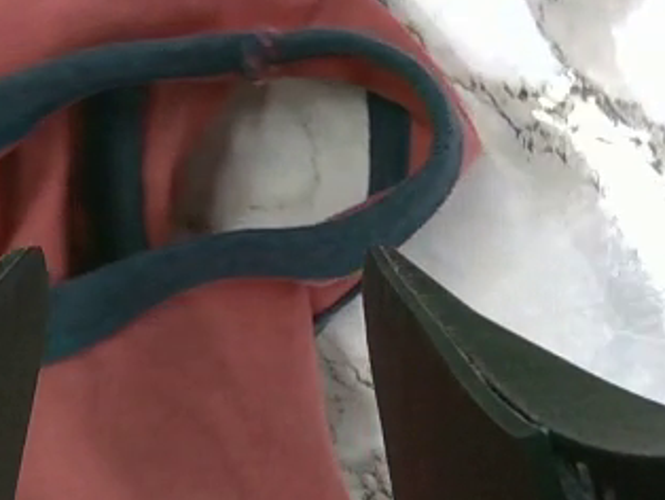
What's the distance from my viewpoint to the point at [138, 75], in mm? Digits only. 169
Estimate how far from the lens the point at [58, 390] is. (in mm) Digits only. 185
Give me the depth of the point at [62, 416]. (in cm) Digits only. 18
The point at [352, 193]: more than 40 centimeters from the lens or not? no
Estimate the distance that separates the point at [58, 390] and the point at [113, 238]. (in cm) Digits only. 4
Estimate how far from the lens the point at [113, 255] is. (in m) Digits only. 0.20
